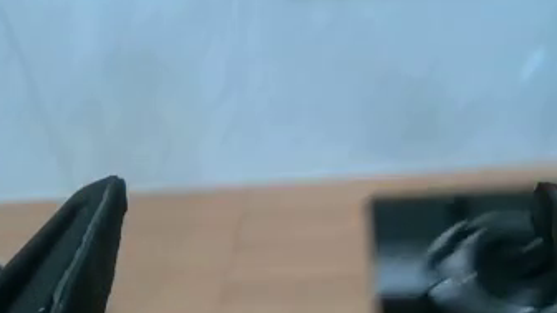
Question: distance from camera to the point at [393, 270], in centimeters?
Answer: 65.6 centimeters

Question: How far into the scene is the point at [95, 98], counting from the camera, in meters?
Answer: 0.836 meters

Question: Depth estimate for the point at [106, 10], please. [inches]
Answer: 30.2 inches

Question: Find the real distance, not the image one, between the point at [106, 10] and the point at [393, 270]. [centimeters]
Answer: 51.7 centimeters

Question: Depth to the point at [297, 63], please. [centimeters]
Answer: 77.8 centimeters

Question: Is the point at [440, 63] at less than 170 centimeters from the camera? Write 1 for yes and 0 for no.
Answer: 1

